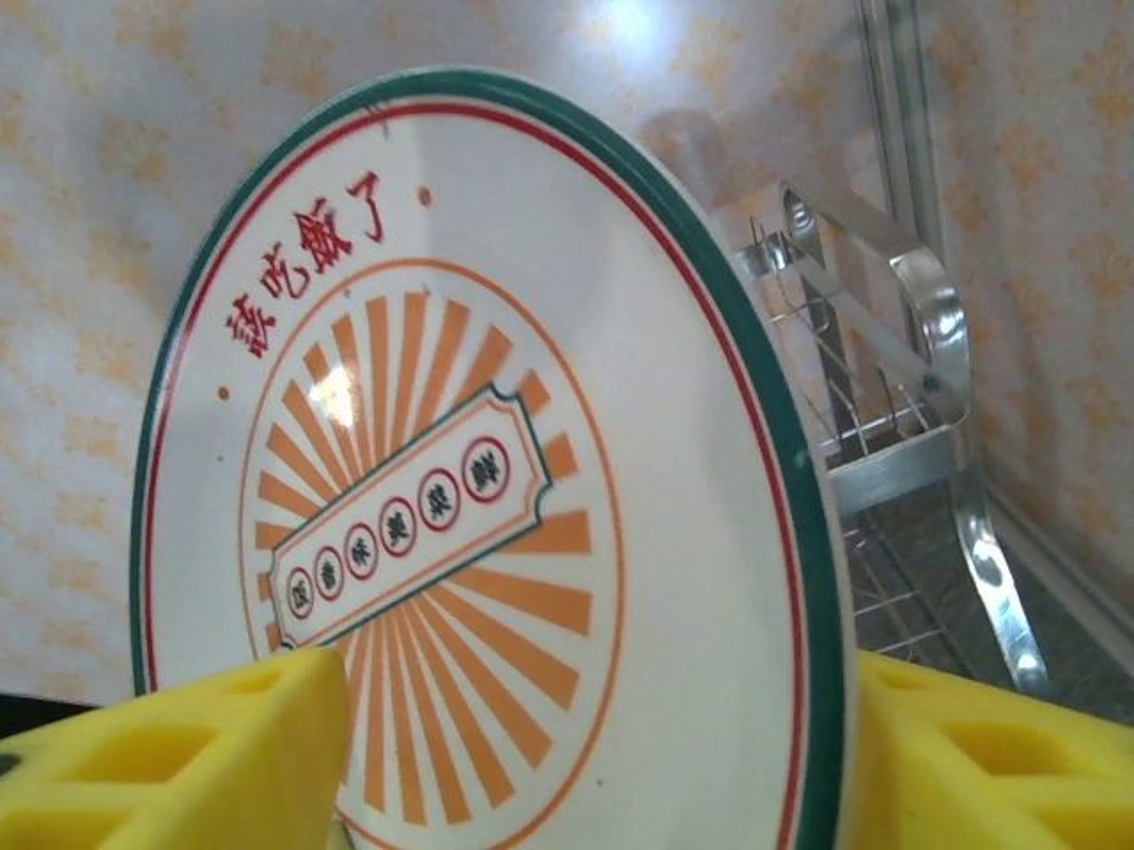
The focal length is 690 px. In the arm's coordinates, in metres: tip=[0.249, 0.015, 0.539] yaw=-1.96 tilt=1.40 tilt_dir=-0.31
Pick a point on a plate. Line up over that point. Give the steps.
Plate: pixel (473, 438)
Spot straight below the gripper: (601, 710)
Gap right in the picture ~ -0.011 m
Gap up in the picture ~ 0.037 m
Picture right, in the arm's axes = (cos(yaw), sin(yaw)) = (cos(-1.96), sin(-1.96)) = (-0.379, -0.925)
Picture up, in the arm's axes = (-sin(yaw), cos(yaw)) = (0.925, -0.379)
Move = gap right * picture right + gap up * picture up = -0.011 * (-0.379, -0.925) + 0.037 * (0.925, -0.379) = (0.038, -0.004) m
Goal = tip + move = (0.249, 0.015) + (0.038, -0.004) = (0.287, 0.011) m
Distance to move = sqrt(0.038**2 + (-0.004)**2) = 0.038 m
Lined up to begin with (within 0.02 m)? 0.038 >= 0.02, so no
